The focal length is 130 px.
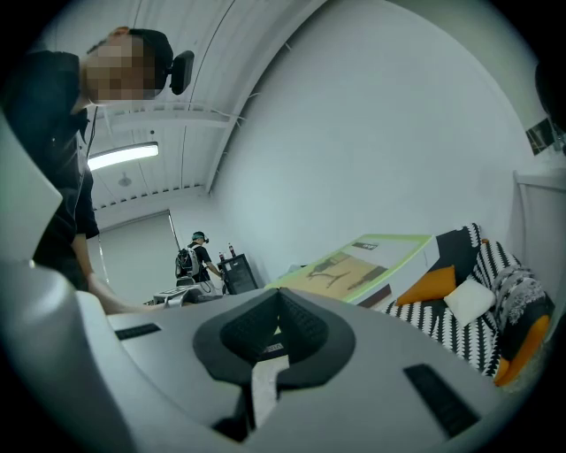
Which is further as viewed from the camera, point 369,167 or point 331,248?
point 331,248

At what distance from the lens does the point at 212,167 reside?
2.48 metres

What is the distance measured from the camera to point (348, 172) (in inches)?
34.55

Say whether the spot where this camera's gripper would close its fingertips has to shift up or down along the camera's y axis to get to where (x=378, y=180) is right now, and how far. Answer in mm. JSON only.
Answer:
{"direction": "up", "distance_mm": 343}

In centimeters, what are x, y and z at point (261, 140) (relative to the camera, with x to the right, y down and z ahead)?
(-27.4, -103.3, 146.1)

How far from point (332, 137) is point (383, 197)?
1.878 feet

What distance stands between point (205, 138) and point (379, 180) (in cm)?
257.3

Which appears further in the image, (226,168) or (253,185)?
(226,168)

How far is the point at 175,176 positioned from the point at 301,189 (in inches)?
113.08

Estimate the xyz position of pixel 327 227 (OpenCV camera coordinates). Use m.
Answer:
(0.376, 0.020, 1.128)

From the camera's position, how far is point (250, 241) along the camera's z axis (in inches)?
89.17

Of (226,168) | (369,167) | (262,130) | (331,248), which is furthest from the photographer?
(226,168)

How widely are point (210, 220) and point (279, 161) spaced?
2.51 meters

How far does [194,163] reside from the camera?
2.30 meters

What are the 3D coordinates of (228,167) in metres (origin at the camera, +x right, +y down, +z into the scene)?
(-0.997, -1.042, 2.217)

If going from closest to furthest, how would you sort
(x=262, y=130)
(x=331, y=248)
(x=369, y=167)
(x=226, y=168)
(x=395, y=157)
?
1. (x=395, y=157)
2. (x=369, y=167)
3. (x=331, y=248)
4. (x=262, y=130)
5. (x=226, y=168)

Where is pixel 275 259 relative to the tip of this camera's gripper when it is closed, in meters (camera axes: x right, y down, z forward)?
(-0.113, 0.429, 1.752)

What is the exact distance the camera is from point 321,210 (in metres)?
1.13

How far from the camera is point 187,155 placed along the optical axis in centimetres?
203.2

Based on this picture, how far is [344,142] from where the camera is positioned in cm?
83.2

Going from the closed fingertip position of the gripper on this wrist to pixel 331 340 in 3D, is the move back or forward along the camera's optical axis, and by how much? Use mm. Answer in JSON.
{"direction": "back", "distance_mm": 58}

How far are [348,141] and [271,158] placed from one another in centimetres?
85.4

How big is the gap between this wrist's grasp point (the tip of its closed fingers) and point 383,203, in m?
0.95

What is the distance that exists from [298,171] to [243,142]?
1.14 m

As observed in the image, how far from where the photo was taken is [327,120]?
2.820ft

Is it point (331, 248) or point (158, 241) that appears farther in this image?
point (158, 241)

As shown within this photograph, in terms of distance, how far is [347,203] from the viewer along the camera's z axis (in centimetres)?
94.9
